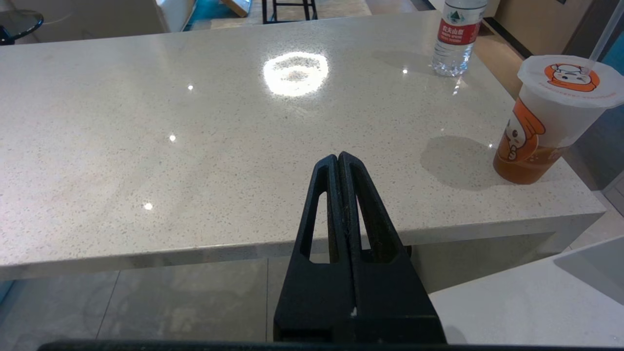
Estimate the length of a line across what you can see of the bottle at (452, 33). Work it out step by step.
Real size ≈ 6.0 cm
Edge pixels: (438, 30), (474, 40)
Size in the image = sqrt((474 - 438)^2 + (40 - 30)^2) = 37 px
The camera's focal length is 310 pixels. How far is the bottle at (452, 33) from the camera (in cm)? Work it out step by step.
Depth = focal length * real size / size in the image = 310 * 6.0 / 37 = 50.3 cm
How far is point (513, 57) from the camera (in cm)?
216.2
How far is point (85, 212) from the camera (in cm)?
39.7
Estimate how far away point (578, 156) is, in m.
1.537
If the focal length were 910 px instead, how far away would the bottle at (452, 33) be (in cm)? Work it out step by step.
Depth = focal length * real size / size in the image = 910 * 6.0 / 37 = 147.6 cm
